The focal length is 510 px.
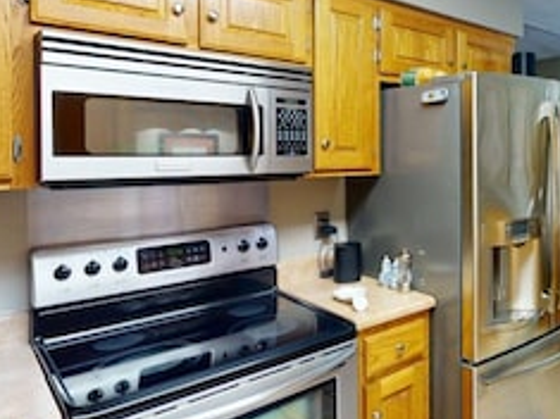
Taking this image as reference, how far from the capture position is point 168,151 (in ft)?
5.59

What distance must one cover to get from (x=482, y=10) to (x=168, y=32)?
4.87 ft

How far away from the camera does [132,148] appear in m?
1.67

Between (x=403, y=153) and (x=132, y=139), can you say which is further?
(x=403, y=153)

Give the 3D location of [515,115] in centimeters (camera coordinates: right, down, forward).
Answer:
(88, -35, 175)

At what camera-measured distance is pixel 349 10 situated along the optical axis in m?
1.97

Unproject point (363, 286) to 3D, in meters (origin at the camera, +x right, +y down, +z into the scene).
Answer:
(0.36, 0.31, 2.15)

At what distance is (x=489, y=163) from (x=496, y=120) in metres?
0.16

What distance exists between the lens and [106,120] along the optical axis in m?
1.63

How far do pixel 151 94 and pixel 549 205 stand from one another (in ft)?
4.75

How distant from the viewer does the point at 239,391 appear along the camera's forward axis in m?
1.56

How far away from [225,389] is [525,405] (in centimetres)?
118

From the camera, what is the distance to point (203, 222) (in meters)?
2.14

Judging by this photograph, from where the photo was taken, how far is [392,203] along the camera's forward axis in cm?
211

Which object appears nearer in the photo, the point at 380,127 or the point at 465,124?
the point at 465,124

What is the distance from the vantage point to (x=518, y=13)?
96.8 inches

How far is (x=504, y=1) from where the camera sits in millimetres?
2383

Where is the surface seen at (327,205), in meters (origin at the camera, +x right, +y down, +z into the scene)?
(0.24, -0.02, 2.39)

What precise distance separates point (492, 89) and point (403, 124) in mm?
406

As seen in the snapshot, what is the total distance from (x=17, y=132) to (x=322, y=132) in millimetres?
846
